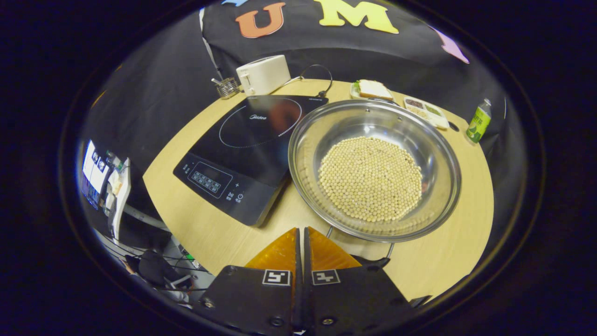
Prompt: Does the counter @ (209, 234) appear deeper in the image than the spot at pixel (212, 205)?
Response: no

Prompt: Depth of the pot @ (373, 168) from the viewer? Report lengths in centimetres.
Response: It's about 23.9 cm away.

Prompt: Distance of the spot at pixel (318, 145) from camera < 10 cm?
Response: no

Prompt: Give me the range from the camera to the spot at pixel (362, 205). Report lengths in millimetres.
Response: Maybe 203 mm.

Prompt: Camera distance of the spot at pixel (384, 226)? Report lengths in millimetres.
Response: It's about 168 mm away.

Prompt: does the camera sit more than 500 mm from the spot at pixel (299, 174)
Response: no

